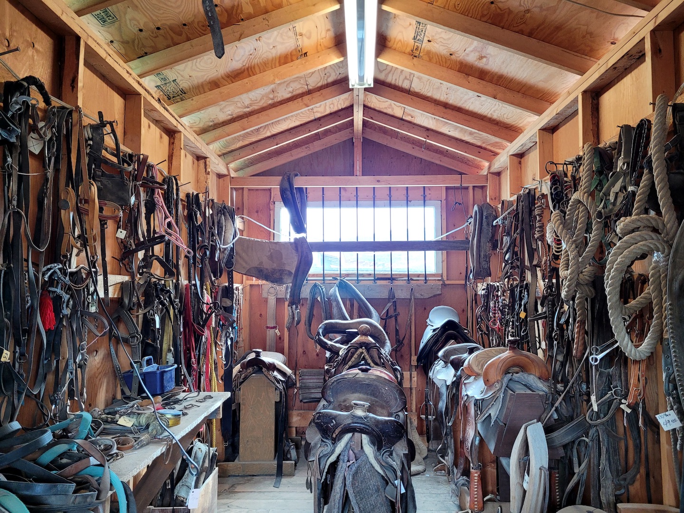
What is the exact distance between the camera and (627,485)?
238 centimetres

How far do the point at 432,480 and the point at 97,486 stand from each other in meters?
3.39

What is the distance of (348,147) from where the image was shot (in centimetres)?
591

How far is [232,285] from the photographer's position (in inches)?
170

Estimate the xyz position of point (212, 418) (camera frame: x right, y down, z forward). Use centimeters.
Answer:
(-85, 105, 296)

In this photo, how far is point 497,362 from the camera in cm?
277

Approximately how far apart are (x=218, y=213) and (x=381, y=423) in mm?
2623

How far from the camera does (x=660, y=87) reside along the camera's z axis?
2.20m

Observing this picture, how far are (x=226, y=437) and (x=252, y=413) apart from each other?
33 cm

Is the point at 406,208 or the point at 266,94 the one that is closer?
the point at 266,94

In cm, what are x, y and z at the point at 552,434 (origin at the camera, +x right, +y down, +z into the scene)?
(116, 98, 251)

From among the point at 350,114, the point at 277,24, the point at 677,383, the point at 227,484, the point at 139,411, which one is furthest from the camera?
the point at 350,114

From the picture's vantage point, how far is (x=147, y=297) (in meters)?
2.83

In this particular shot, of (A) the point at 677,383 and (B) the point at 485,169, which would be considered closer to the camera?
(A) the point at 677,383

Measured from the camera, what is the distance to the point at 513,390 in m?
2.57

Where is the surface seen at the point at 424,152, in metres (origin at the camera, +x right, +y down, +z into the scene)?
(1.04, -1.30, 5.71)

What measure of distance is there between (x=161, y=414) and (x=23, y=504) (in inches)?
37.2

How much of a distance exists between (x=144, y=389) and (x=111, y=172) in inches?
50.4

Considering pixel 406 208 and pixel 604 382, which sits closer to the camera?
pixel 604 382

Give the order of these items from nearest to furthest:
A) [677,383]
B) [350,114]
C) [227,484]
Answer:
1. [677,383]
2. [227,484]
3. [350,114]

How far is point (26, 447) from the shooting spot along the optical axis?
1.45 meters

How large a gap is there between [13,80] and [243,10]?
63.8 inches

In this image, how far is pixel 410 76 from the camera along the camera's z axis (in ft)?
13.5
